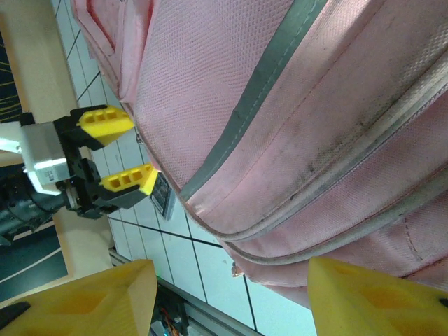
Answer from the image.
1. Is the end effector positioned to the right of the bag at (291, 118)? Return JSON.
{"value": false}
2. As seen from the wrist camera, should the grey trim strip at (297, 21) be pushed left or right so that it lines up with the gripper? Return JSON.
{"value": "left"}
3. To bring the bag at (291, 118) over to the grey trim strip at (297, 21), does the robot need to move it down or up in the image? Return JSON.
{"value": "up"}
